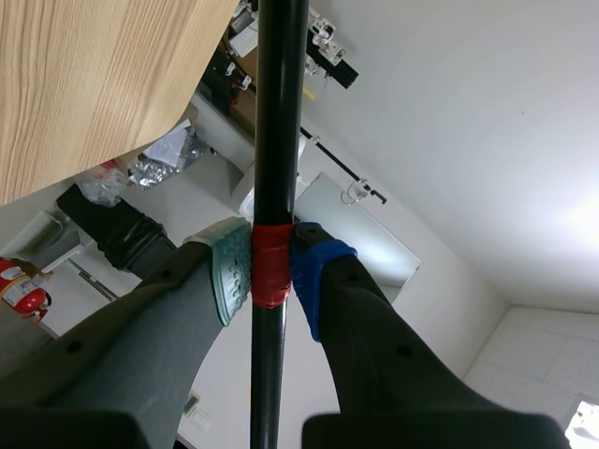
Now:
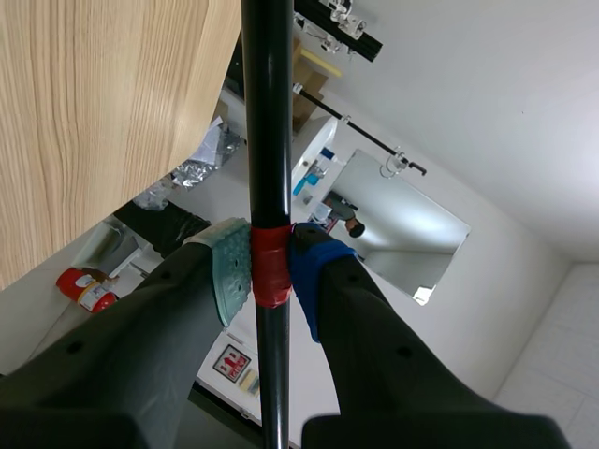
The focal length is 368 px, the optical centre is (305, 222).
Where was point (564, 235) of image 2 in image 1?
[504, 277]
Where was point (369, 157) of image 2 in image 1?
[331, 182]
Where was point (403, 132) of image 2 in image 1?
[367, 162]
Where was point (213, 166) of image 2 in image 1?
[175, 169]
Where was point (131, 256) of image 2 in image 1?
[70, 252]
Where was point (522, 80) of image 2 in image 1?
[482, 127]
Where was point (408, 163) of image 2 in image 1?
[370, 190]
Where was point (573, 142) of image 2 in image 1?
[520, 190]
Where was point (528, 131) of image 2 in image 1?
[482, 175]
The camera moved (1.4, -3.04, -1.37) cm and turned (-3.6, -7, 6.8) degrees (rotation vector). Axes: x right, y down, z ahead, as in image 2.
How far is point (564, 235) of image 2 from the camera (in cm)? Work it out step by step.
Same point in image 1: (504, 277)
Lens distortion: small
With the camera's turn undone = (504, 277) rotated by (3.6, 7, -6.8) degrees = (569, 229)
Disparity in y = 229 - 235 = -6 px, too small to triangulate
Depth ≈ 216.6 cm
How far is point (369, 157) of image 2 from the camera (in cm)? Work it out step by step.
Same point in image 1: (331, 182)
Lens distortion: small
With the camera's turn undone = (331, 182) rotated by (3.6, 7, -6.8) degrees = (371, 152)
Disparity in y = 152 - 157 = -5 px, too small to triangulate
Depth ≈ 244.3 cm
